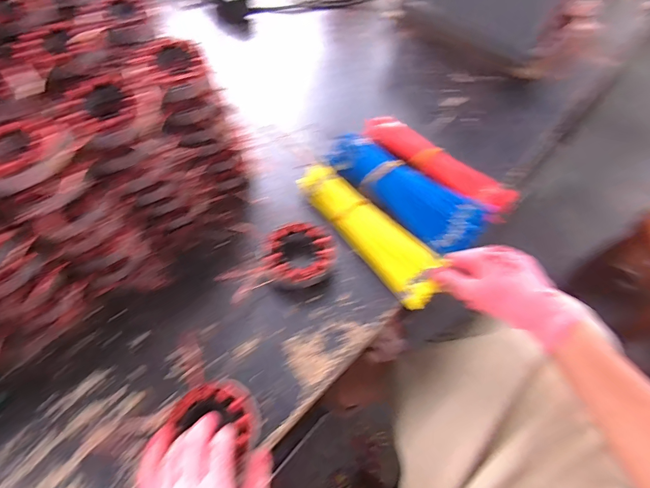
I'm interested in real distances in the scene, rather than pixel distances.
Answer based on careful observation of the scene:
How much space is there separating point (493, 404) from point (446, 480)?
10.1cm

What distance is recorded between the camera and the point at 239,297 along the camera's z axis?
440 mm

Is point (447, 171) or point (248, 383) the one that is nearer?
point (248, 383)

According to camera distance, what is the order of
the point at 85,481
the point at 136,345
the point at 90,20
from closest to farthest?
the point at 85,481 → the point at 136,345 → the point at 90,20

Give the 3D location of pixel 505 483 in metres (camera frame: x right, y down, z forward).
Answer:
(0.196, 0.260, 0.423)

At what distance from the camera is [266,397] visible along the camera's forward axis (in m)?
0.411

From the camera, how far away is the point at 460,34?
0.782m

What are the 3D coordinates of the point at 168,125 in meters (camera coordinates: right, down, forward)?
(-0.181, -0.137, 0.431)

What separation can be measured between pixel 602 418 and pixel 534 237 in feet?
3.531

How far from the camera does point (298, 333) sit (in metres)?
0.445

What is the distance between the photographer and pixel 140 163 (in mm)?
415

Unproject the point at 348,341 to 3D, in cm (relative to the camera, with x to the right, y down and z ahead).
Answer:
(2.6, 11.3, 44.2)

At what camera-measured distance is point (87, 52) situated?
17.48 inches

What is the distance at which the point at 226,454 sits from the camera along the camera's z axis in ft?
1.050

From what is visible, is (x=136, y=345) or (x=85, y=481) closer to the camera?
(x=85, y=481)

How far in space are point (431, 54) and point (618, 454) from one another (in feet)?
2.420

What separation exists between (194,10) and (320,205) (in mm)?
621

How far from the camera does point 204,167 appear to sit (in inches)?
19.23

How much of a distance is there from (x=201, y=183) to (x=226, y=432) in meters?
0.304

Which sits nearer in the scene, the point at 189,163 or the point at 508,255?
the point at 508,255

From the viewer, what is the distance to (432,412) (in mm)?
479

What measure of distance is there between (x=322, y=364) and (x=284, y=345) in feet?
0.161

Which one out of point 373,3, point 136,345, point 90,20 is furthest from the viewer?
point 373,3
